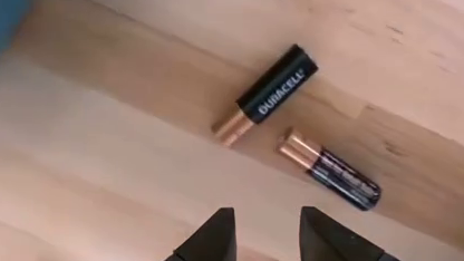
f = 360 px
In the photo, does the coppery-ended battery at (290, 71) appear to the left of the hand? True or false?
false

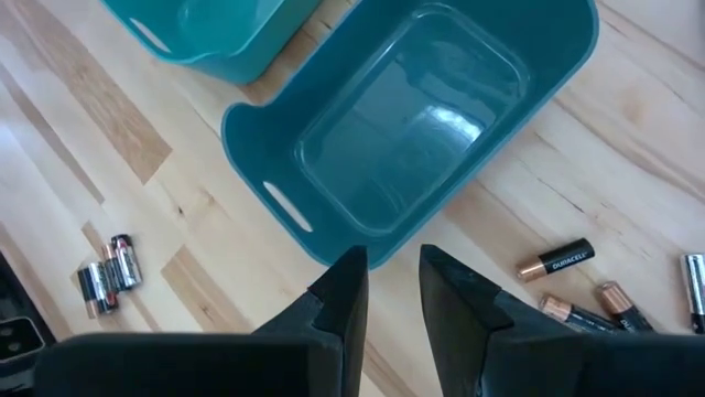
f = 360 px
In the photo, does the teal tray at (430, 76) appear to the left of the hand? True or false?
false

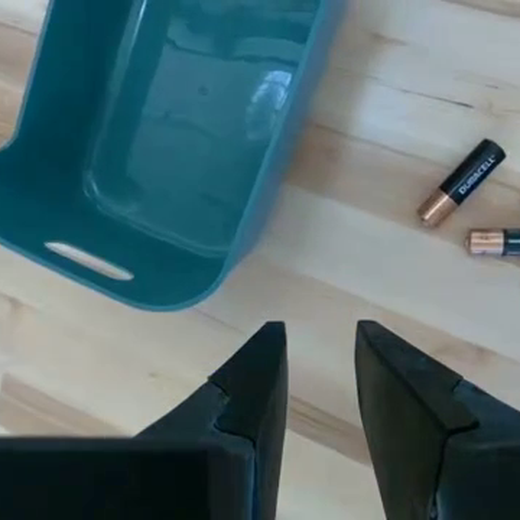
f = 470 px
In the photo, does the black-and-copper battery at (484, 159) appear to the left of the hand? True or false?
false

